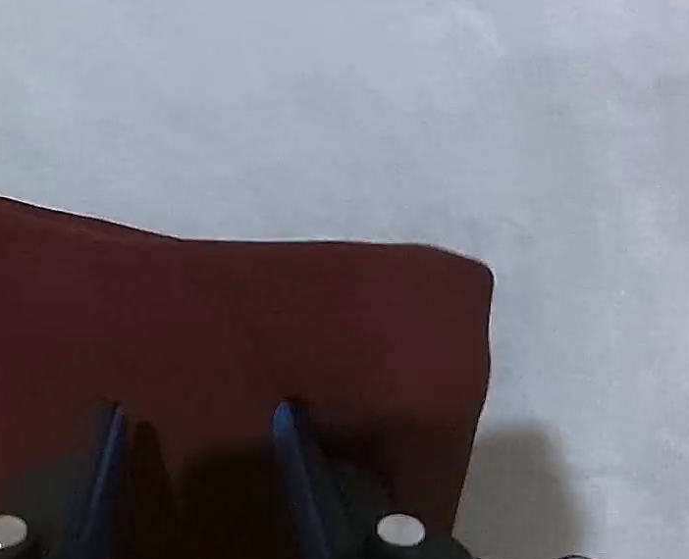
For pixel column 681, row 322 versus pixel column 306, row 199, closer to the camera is pixel column 681, row 322.
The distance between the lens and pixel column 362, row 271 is 15.5 cm.
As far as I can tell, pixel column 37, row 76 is 23.9 cm from the camera.
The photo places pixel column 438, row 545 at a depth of 8.1 cm.
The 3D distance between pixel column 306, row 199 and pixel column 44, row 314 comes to 8.7 cm.
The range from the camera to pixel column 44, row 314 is 16.4 cm.
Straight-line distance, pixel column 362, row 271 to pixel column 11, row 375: 10.8 cm.
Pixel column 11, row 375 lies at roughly 16.0 cm from the camera.
